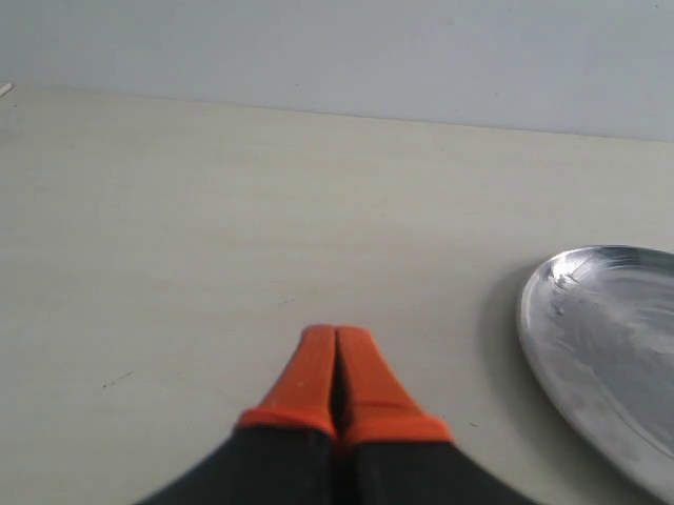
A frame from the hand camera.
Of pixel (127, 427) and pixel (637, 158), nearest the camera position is pixel (127, 427).
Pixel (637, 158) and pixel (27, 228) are 65.7 centimeters apart.
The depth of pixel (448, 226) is 47.8 centimeters.
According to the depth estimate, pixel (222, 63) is 62.0 centimeters from the camera.
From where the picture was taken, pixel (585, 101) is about 65.9 centimeters away.
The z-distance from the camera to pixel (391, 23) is 59.5 centimeters.
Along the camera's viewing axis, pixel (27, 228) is 42.0 centimeters out.
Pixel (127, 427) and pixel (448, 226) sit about 31.0 centimeters from each other.
